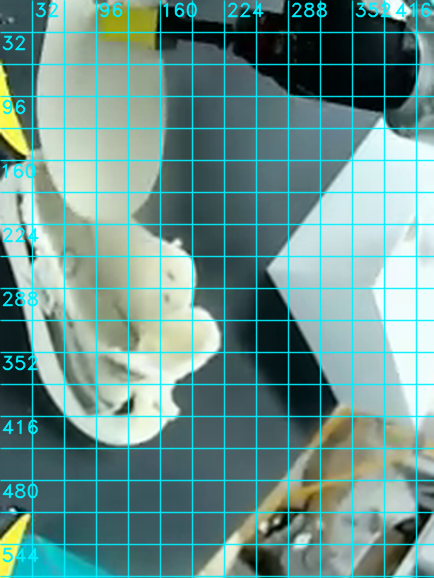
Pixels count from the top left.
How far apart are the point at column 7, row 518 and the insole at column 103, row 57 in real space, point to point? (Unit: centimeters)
~25.4 centimeters
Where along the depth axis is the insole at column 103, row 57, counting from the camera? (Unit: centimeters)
~25.3 centimeters
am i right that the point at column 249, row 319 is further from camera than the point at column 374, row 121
no
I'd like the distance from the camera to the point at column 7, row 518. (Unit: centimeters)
~10.0 centimeters
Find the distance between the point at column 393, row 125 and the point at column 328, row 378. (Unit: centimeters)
~44.0 centimeters
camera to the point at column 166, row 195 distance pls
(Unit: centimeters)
~42.9 centimeters
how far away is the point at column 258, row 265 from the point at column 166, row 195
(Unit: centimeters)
~15.0 centimeters
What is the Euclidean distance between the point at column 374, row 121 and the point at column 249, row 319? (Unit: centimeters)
~38.7 centimeters
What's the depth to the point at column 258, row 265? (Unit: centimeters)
~52.8 centimeters
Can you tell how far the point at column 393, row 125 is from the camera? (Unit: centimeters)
~29.1 centimeters
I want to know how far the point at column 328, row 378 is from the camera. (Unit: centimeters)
~65.5 centimeters
